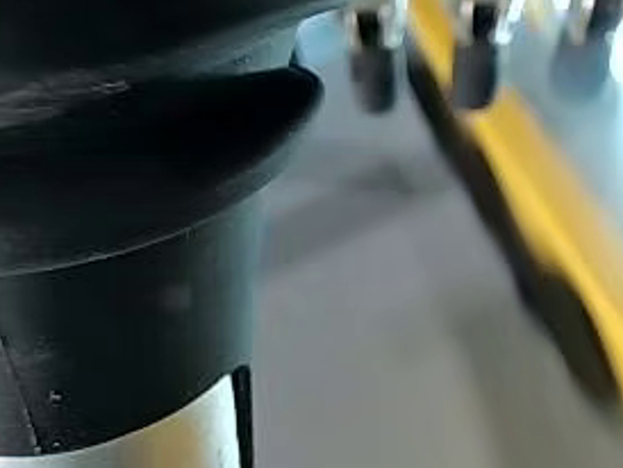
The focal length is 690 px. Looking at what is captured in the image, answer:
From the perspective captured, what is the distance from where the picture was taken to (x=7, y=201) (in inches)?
2.54

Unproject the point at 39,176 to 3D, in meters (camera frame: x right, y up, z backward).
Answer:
(-0.024, 0.005, -0.065)

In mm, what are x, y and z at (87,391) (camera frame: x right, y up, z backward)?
(-25, -17, -81)

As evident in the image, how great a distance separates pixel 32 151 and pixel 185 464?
1.88 inches

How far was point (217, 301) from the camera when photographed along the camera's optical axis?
0.275 ft

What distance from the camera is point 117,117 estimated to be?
0.07 meters

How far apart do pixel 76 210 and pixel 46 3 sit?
19mm

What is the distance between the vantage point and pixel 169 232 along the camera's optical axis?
0.230ft

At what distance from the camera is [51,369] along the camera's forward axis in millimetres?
79

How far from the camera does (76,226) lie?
0.07 meters

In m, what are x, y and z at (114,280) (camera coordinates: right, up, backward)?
(-0.020, -0.005, -0.074)

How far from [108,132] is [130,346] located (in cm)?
2.6

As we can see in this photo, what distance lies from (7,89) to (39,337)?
0.097 ft

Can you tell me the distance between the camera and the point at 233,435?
101 millimetres

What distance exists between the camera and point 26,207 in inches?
2.54

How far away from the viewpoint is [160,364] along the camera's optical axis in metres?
0.08
